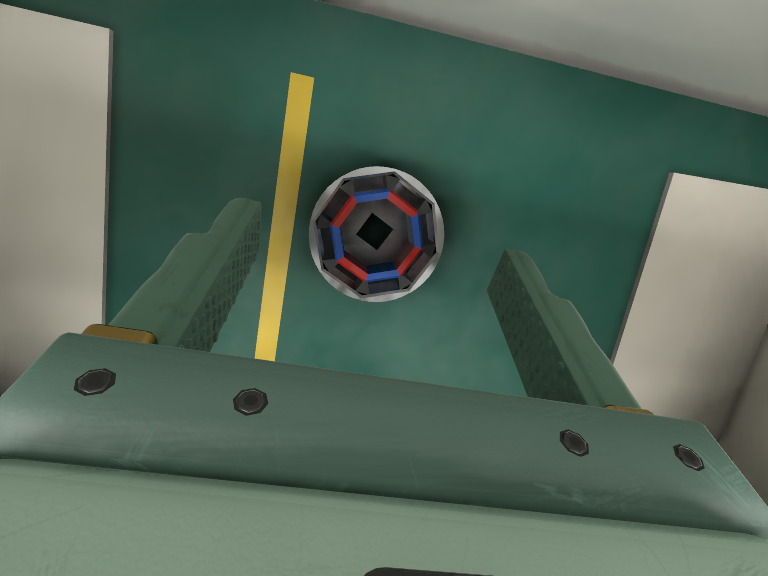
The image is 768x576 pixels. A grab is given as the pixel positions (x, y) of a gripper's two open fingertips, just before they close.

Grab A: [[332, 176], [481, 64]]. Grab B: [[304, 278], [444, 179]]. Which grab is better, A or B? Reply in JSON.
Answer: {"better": "B", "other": "finger_hits_object"}

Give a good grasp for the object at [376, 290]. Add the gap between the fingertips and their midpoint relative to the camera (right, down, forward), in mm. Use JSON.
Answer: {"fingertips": [[298, 270], [452, 191]], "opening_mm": 81, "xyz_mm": [-4, -26, 190]}

